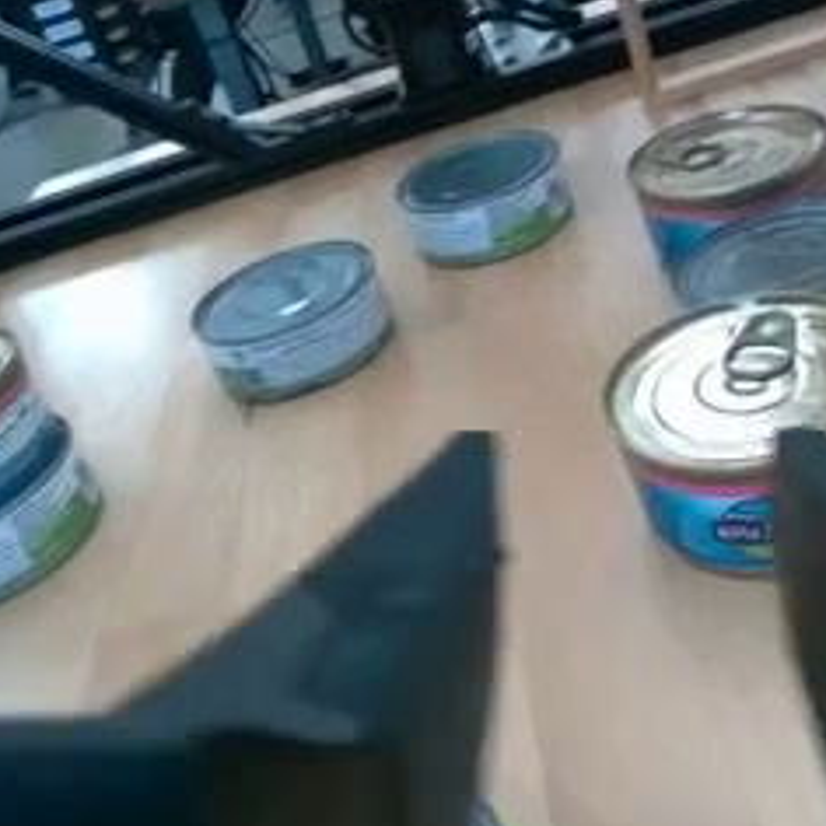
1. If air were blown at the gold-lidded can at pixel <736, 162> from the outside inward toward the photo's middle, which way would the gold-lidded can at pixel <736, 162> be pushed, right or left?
left
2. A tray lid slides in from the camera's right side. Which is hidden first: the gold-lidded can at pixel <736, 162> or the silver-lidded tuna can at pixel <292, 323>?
the gold-lidded can
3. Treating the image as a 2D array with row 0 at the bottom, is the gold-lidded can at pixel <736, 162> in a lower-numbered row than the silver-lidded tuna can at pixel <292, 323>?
no
